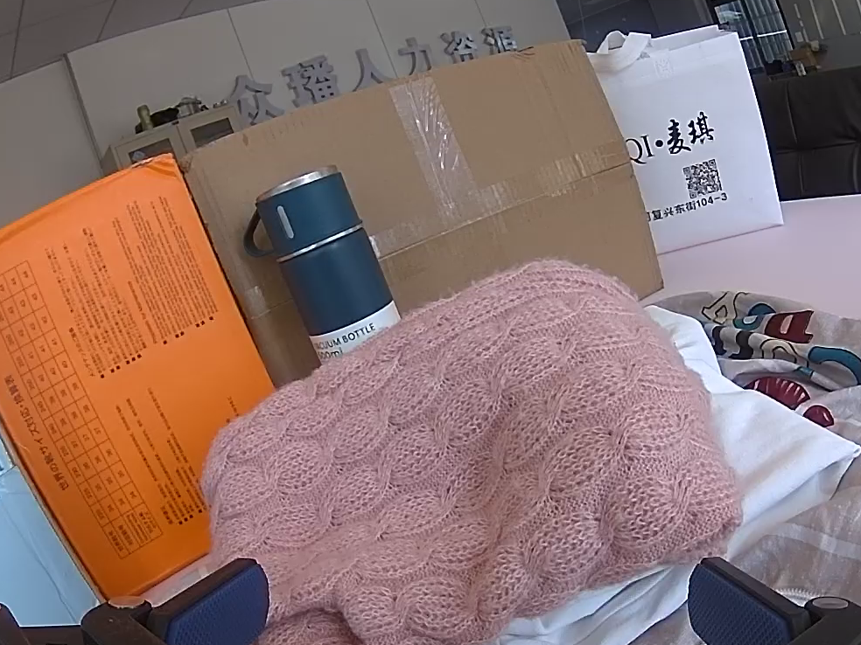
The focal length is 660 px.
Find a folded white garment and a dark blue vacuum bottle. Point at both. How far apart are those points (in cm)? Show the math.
Folded white garment: pixel (767, 456), depth ~ 25.8 cm
Dark blue vacuum bottle: pixel (321, 264), depth ~ 42.7 cm
Difference in the image plane ~ 25.7 cm
Depth difference = 42.7 - 25.8 = 16.9 cm
Distance = sqrt(difference in the image plane**2 + depth difference**2) = sqrt(25.7**2 + 16.9**2) = 30.8 cm
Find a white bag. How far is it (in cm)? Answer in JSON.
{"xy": [697, 142], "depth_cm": 71.3}
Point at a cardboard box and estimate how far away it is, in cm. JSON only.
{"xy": [444, 176], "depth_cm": 54.2}
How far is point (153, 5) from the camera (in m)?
3.081
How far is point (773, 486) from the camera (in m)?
0.246
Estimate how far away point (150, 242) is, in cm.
42.5
